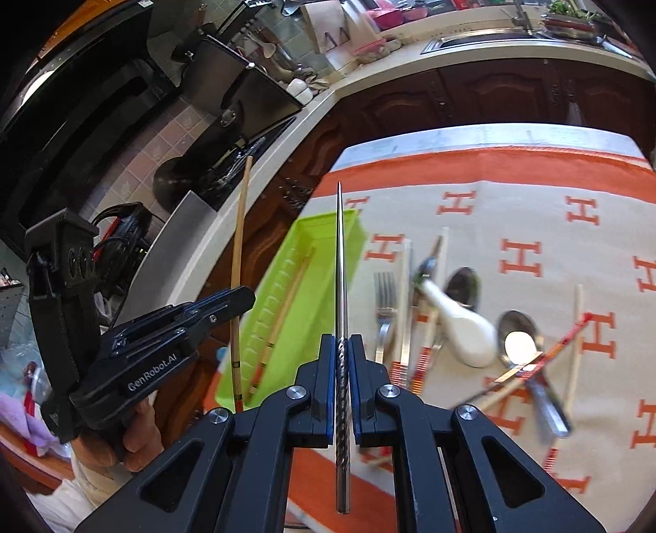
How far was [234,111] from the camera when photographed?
557mm

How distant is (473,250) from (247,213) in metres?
0.464

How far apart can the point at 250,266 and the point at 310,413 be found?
0.532 metres

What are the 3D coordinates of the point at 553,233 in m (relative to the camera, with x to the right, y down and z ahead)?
(0.240, -0.055, 0.201)

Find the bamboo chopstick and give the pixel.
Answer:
[239, 254]

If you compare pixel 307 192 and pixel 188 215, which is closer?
pixel 188 215

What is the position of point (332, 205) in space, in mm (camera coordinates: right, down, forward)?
(-13, -141, 448)

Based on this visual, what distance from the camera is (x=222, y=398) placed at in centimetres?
28.5

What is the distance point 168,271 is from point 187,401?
0.296 meters

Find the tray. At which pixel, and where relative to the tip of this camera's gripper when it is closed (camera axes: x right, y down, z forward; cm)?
[328,229], offset (-1.8, -11.7, 25.2)

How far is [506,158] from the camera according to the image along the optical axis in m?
0.284

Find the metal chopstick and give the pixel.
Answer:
(340, 262)

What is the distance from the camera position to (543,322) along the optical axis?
0.174m

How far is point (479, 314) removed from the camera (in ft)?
0.710

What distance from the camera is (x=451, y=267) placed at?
25.9cm

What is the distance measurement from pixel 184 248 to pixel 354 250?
37.9cm

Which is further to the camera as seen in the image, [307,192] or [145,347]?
[307,192]

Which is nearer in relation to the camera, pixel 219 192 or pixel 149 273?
pixel 149 273

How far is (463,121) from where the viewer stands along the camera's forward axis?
59.0 cm

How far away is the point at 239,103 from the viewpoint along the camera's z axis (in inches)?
22.83
